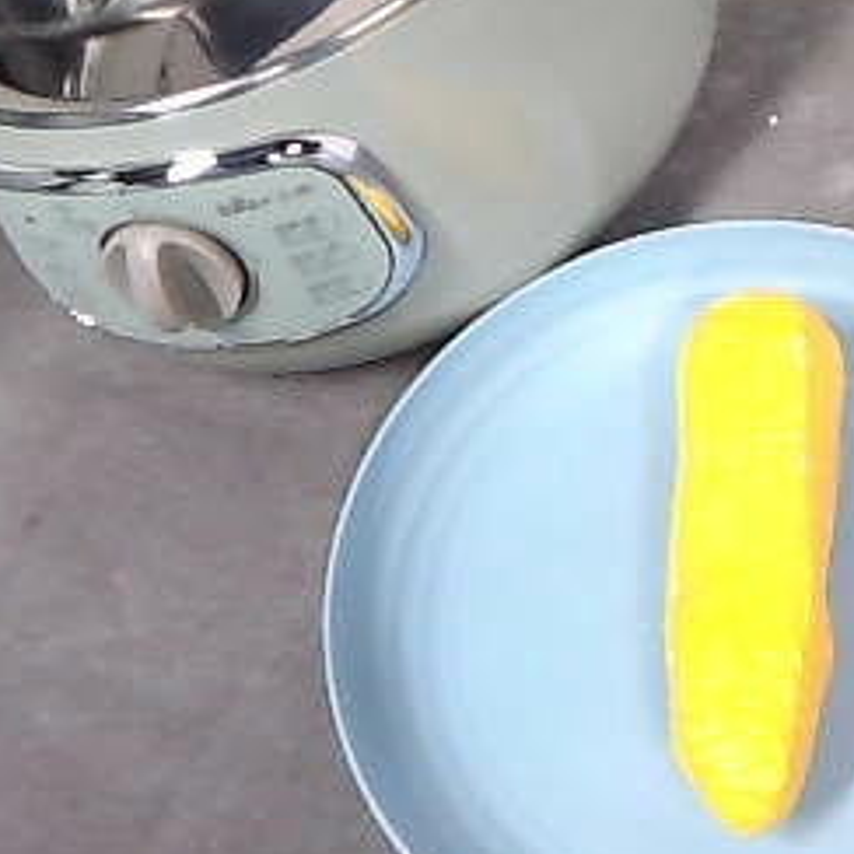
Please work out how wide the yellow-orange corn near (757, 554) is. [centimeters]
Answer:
3.6 centimeters
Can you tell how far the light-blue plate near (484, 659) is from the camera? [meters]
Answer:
0.405 meters
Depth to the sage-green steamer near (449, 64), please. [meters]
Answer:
0.391 meters
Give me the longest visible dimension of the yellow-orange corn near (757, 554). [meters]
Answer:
0.129 meters
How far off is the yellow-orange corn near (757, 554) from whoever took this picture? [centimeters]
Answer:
36.2 centimeters
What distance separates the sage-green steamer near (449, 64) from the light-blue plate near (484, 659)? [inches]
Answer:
6.0 inches
